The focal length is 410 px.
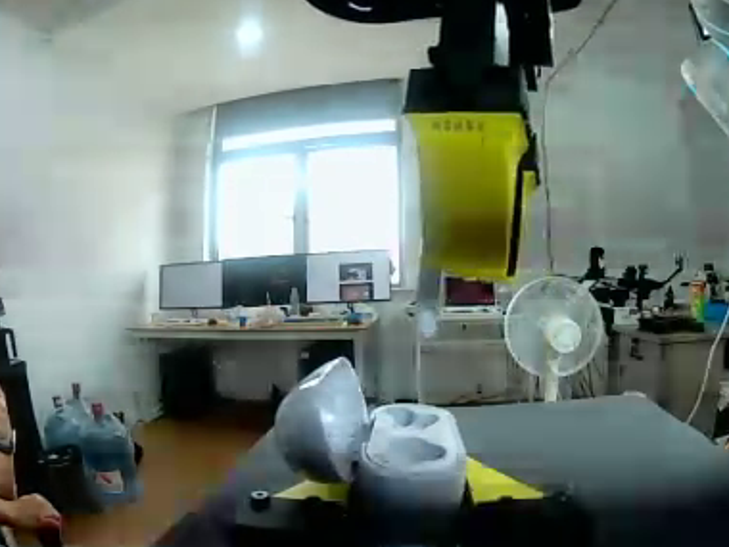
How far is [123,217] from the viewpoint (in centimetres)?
256.4

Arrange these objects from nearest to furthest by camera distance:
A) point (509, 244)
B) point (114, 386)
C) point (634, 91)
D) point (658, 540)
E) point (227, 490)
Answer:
point (509, 244) < point (658, 540) < point (227, 490) < point (114, 386) < point (634, 91)

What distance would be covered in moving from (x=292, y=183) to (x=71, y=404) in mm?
2266

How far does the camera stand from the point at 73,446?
1.438 metres

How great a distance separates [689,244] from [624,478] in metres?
3.057

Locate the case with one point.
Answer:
[407,457]

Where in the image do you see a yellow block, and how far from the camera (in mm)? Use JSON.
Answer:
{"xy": [470, 206], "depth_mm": 88}

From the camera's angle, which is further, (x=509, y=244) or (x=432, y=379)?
(x=432, y=379)

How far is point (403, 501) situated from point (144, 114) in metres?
3.479

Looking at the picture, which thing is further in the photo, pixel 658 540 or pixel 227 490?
pixel 227 490

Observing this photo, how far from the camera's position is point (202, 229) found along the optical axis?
315.7cm

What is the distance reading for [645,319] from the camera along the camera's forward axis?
1420mm

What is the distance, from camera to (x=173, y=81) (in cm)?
260.4

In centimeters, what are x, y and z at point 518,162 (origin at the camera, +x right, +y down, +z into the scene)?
(3.4, -2.5, 8.3)

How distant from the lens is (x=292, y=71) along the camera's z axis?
2.763m

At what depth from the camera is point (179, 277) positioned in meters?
2.796

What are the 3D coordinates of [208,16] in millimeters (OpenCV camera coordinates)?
(-989, -1577, 1975)

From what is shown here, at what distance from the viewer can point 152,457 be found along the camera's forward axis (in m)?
1.995

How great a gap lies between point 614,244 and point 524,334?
6.424 feet
